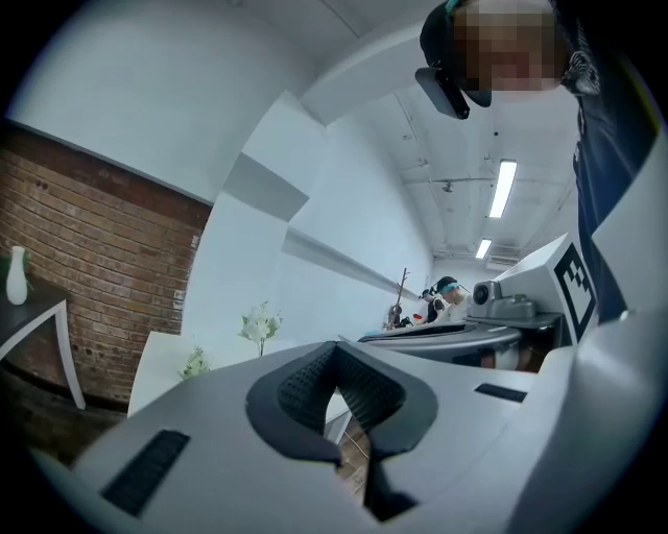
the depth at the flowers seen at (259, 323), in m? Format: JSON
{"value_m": 0.41}
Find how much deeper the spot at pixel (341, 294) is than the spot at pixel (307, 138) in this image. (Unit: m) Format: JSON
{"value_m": 0.92}
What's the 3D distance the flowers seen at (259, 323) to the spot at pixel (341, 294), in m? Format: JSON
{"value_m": 1.27}
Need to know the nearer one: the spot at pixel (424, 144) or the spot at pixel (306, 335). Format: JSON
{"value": "spot at pixel (306, 335)"}
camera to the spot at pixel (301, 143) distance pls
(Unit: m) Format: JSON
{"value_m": 0.70}
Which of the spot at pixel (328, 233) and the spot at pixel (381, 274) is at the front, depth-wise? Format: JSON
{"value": "spot at pixel (328, 233)"}
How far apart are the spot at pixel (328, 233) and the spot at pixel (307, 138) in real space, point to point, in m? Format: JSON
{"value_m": 0.66}
